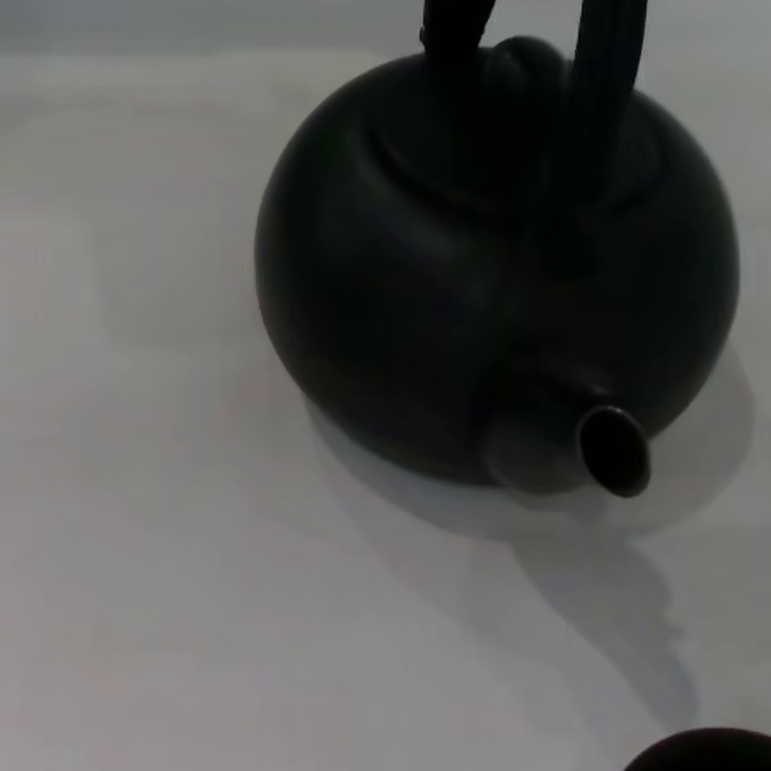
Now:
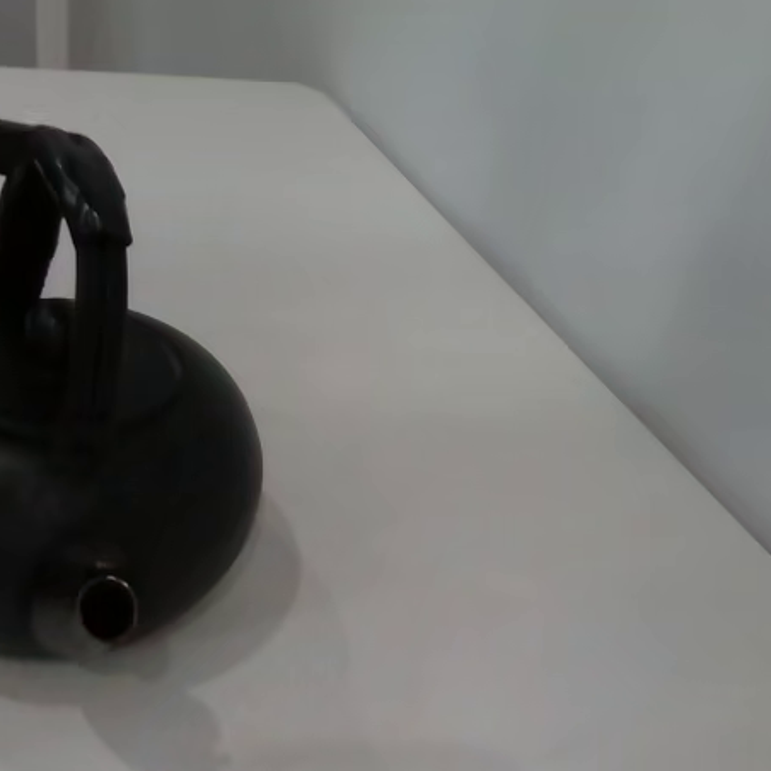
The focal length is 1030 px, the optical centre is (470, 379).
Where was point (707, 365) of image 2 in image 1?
out of view
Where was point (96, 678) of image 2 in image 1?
[525, 511]
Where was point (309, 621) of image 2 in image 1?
[767, 475]
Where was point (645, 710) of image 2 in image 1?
out of view
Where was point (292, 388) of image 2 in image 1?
[724, 184]
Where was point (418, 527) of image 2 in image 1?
out of view
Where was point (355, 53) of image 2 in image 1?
out of view
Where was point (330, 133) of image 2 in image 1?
out of view
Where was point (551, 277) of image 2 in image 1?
out of view
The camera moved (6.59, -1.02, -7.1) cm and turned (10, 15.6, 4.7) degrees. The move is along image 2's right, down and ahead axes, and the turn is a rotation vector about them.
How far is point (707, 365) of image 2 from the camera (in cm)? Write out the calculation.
Match in image 1: out of view, so can't triangulate
Depth ≈ 49.4 cm
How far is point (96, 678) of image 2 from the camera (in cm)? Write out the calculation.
Match in image 1: (525, 511)
Lens distortion: small
With the camera's turn undone = (525, 511) rotated by (-10, -15.6, -4.7) degrees = (256, 713)
Disparity in x = 256 − 96 = 160 px
Pixels from centre = 256 − 470 = -214 px
Depth = (focal length × move right − pixels from centre × move ahead) / disparity = (1030 × 6.59 − (-214) × (-7.1)) / 160 = (6787.7 − 1519.4) / 160 = 5268.3 / 160 = 32.9 cm
